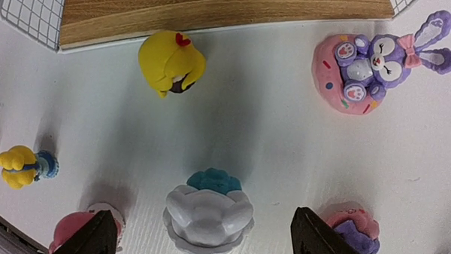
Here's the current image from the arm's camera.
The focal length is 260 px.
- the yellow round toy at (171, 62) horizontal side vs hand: left
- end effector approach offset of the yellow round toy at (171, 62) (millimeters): 71
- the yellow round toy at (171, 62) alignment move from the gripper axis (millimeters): left 17, then up 42
